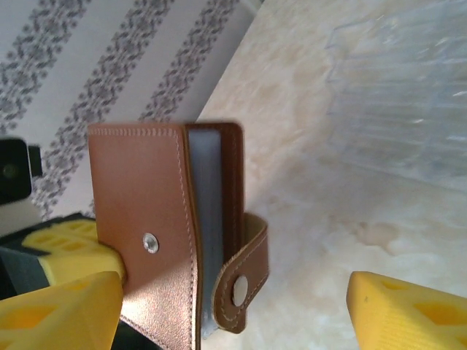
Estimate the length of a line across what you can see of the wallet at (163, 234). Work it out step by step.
Actual span ≈ 8.9 cm
Opposite edges: (99, 241), (266, 225)
Span in the image = √((266 − 99)² + (241 − 225)²) = 168 px
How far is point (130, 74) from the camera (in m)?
0.66
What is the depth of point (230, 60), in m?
0.77
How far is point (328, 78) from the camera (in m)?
0.41
